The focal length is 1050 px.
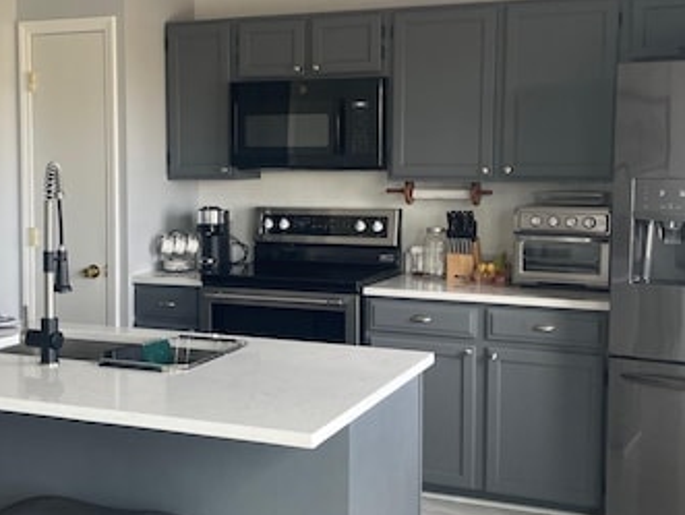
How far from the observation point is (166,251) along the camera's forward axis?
4924 mm

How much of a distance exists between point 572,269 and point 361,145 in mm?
1069

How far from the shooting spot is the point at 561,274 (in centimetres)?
441

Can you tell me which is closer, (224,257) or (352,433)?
(352,433)

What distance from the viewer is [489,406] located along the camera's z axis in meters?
4.26

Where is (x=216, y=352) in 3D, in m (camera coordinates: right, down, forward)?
(-0.35, 0.26, 2.90)

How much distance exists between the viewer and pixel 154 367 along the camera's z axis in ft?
8.59

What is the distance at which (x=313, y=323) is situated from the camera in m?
4.47

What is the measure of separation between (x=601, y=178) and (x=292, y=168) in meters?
1.38

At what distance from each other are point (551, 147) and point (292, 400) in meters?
2.46

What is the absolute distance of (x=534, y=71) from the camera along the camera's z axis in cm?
441

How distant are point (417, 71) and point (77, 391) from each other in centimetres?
268

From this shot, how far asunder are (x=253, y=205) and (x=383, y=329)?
3.96ft

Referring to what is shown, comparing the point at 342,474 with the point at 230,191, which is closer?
the point at 342,474

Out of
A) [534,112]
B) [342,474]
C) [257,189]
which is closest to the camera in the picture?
[342,474]

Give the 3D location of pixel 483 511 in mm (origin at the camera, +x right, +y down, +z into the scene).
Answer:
(559, 1018, 4291)

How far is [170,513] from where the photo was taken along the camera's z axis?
2430 mm

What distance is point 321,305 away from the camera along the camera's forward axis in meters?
4.44

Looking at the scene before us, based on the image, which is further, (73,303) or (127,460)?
(73,303)

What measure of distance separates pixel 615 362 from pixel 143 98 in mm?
2389

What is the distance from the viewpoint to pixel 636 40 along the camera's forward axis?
427 cm

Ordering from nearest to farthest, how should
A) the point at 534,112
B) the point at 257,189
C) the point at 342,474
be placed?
the point at 342,474, the point at 534,112, the point at 257,189

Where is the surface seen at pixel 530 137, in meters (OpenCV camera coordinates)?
(0.78, -0.50, 4.45)
